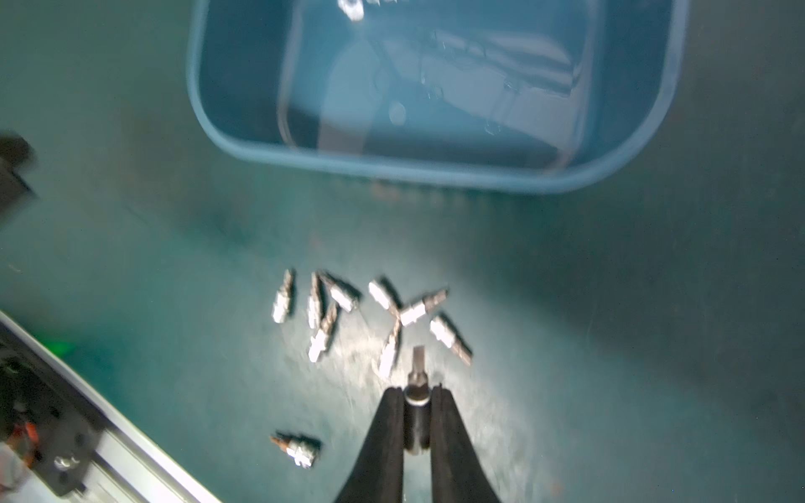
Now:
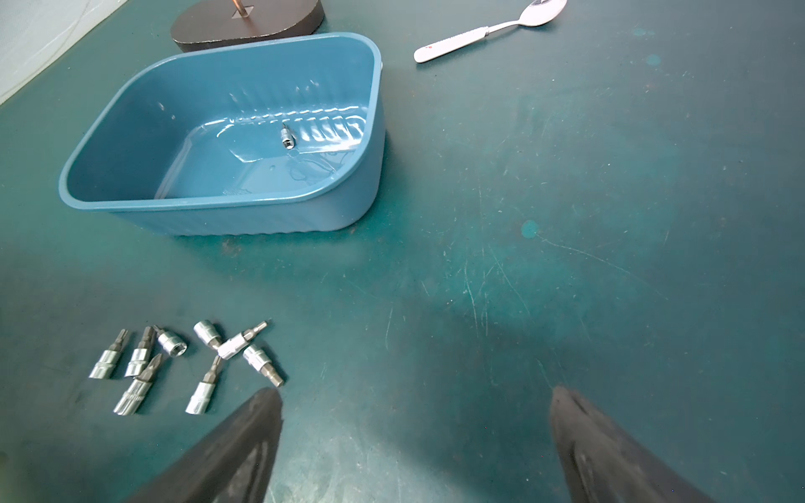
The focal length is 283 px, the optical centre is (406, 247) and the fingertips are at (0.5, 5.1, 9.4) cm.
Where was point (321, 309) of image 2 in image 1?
[505, 287]
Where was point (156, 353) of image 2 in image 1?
[329, 306]
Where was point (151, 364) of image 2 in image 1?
[329, 318]
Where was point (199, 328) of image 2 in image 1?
[373, 288]
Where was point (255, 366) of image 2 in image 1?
[446, 343]
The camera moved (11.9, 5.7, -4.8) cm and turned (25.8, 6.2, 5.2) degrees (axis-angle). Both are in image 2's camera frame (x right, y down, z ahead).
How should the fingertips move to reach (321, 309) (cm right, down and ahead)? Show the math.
In image 1: (505, 287)
Lens distortion: small
With the camera's turn undone = (505, 287) rotated by (-25.8, -6.2, -5.2) degrees = (496, 422)
Shift in x = 496 - 321 = 175 px
Pixels from centre = 496 - 406 = 90 px
Depth = (focal length * move right - pixels from centre * move ahead) / shift = (283 * 11.9 - 90 * (-4.8)) / 175 = (3367.7 - (-432)) / 175 = 3799.7 / 175 = 21.7 cm
Right of the camera ≈ -6.5 cm
Down from the camera ≈ 4.4 cm
Offset = (right, down, depth) - fingertips = (-6.5, 4.4, 21.7) - (0.5, 5.1, 9.4) = (-7.0, -0.7, 12.3) cm
Would the fingertips close on that exact spot? no
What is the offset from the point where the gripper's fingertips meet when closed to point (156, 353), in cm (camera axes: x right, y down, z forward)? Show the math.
In image 1: (329, 306)
Lens distortion: small
With the camera's turn undone = (329, 306) rotated by (-25.8, -6.2, -5.2) degrees = (285, 483)
Shift in y = 483 - 353 = 130 px
Pixels from centre = 483 - 247 = 236 px
Depth = (focal length * move down - pixels from centre * move ahead) / shift = (283 * 5.7 - 236 * (-4.8)) / 130 = (1613.1 - (-1132.8)) / 130 = 2745.9 / 130 = 21.1 cm
Right of the camera ≈ -18.8 cm
Down from the camera ≈ 7.4 cm
Offset = (right, down, depth) - fingertips = (-18.8, 7.4, 21.1) - (0.5, 5.1, 9.4) = (-19.3, 2.3, 11.7) cm
Would the fingertips close on that exact spot? no
